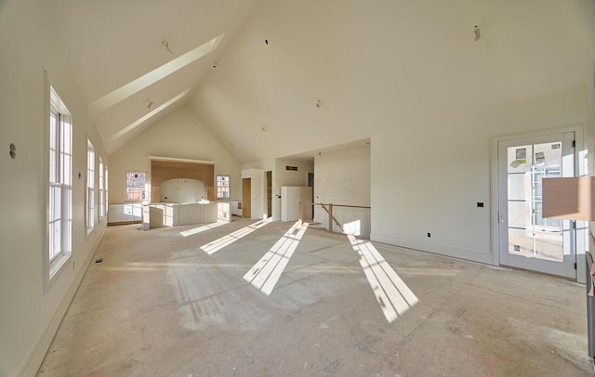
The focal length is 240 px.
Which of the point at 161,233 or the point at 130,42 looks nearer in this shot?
the point at 130,42

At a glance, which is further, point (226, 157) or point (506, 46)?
point (226, 157)

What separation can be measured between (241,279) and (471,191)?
430cm

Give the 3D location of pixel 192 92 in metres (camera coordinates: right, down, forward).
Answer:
(-3.97, -3.65, 9.02)

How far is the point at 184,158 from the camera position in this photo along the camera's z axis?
34.4 feet

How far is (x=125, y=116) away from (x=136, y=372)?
5671 mm

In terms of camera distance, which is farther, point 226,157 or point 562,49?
point 226,157

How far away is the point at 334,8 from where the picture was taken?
396 centimetres

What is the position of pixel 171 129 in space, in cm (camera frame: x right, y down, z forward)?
(-540, -253, 1020)

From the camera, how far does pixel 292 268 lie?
13.2 ft

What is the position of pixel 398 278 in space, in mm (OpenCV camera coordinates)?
(1520, 1352, 3586)

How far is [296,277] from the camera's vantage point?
3637 mm

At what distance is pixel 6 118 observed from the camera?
143 cm

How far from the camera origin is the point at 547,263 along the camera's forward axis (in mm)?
3641

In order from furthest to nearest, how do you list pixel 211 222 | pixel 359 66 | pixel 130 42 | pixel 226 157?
pixel 226 157
pixel 211 222
pixel 359 66
pixel 130 42

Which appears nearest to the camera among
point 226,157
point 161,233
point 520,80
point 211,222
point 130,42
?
point 130,42

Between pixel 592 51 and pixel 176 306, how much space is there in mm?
5681

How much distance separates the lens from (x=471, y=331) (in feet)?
7.39

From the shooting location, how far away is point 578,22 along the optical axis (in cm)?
276

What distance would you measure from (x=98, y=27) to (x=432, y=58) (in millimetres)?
4524

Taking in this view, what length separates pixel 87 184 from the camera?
15.1ft

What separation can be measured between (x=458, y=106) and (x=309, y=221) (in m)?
6.59

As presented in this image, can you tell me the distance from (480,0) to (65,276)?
6.07m
